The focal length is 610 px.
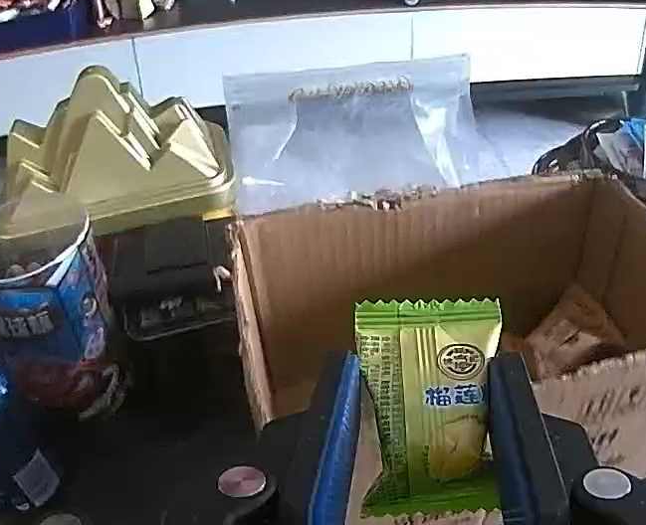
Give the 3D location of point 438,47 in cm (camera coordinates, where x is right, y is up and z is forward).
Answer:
(26.5, 50.9, 136.4)

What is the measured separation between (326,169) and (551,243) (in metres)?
0.201

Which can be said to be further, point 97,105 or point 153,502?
point 97,105

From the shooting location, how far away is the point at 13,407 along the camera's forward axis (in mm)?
329

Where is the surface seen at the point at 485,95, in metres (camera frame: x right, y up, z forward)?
(0.405, 0.421, 1.468)

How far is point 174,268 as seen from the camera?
0.422 m

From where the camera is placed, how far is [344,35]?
1.319m

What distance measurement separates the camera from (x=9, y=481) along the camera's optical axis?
12.99 inches

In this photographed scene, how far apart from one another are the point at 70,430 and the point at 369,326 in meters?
0.365

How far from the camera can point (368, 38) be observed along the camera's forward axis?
133.1 centimetres

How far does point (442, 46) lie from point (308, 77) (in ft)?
3.318

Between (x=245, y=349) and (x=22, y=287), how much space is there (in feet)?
0.541

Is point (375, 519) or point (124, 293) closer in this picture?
point (375, 519)

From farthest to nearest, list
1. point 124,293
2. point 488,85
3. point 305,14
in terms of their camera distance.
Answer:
point 488,85, point 305,14, point 124,293

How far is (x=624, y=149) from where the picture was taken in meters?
0.535

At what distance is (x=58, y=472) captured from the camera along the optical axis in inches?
14.48

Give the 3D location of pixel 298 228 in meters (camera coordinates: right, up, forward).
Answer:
(-0.014, 0.019, 0.345)

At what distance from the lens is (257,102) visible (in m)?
0.470

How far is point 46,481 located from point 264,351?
0.174 m

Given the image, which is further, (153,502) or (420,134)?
(420,134)

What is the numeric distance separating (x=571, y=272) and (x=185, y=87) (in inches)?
45.09

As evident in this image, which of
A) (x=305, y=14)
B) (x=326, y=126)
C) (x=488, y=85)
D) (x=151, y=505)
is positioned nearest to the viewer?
(x=151, y=505)

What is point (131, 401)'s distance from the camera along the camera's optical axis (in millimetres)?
434
